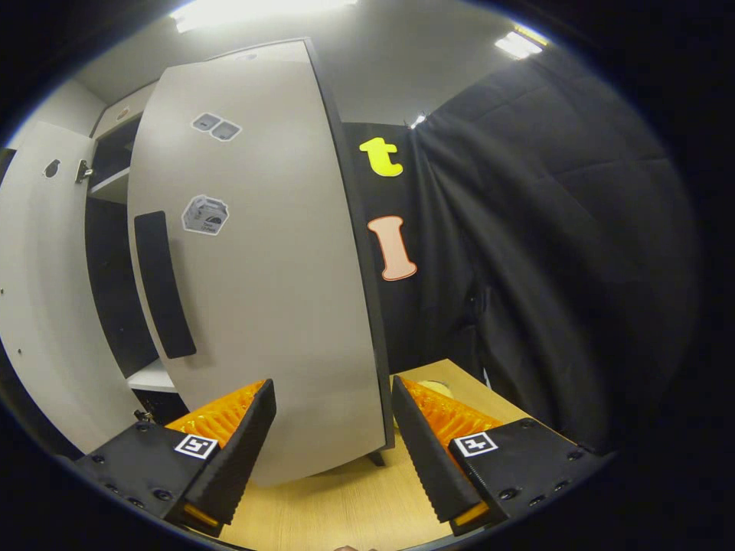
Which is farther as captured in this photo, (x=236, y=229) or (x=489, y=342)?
(x=489, y=342)

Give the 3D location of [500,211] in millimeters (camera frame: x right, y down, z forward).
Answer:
(527, -280, 829)

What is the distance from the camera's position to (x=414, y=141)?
1.17 meters

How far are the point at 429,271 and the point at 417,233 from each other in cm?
20.1

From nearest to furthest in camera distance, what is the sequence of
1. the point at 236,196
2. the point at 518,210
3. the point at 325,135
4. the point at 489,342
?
the point at 236,196
the point at 325,135
the point at 518,210
the point at 489,342

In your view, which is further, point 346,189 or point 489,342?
point 489,342

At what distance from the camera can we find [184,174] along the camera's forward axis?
0.603ft

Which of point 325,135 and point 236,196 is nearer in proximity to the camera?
point 236,196

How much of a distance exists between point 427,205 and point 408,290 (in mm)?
476

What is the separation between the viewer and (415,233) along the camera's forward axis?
109.3 cm

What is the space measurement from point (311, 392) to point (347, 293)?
14.9 cm

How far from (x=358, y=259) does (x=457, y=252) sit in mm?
869

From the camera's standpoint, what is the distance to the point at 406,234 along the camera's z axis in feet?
3.52

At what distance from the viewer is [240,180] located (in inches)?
8.64

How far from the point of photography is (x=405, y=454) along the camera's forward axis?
412 millimetres

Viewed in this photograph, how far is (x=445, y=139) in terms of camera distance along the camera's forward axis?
0.99m

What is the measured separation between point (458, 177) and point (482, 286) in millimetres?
564

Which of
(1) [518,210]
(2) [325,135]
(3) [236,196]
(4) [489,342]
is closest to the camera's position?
(3) [236,196]

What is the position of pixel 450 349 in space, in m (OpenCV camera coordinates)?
(0.401, 0.387, 1.063)

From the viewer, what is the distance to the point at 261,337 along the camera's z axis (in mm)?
238

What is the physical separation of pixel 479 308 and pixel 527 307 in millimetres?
267

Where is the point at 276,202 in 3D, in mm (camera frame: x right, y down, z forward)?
(-96, -92, 242)

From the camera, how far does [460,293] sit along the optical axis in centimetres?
103.6
